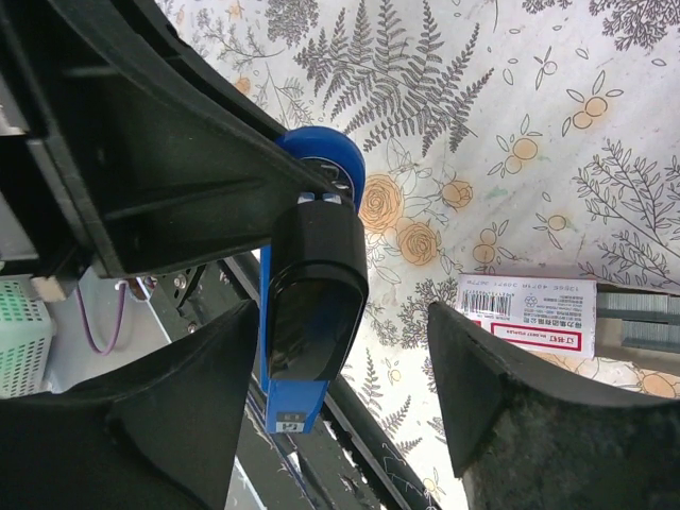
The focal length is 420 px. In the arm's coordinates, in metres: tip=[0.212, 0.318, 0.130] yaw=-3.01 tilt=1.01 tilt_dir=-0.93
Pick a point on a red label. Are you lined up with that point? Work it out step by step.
Red label: at (527, 335)
Spot straight below the gripper: (341, 311)
Gap right in the image ≈ 0.036 m
Gap up in the image ≈ -0.023 m
Image right, in the arm's axes = (cos(yaw), sin(yaw)) = (cos(-3.01), sin(-3.01)) = (-0.991, -0.131)
Image up, in the arm's axes = (-sin(yaw), cos(yaw)) = (0.131, -0.991)
Move = gap right × image right + gap up × image up = 0.036 × (-0.991, -0.131) + (-0.023) × (0.131, -0.991) = (-0.039, 0.018) m
Target = tip + move = (0.212, 0.318) + (-0.039, 0.018) = (0.173, 0.336) m
Length of the move = √((-0.039)² + 0.018²) = 0.043 m
Lined up (within 0.02 m)? 0.043 ≥ 0.02, so no
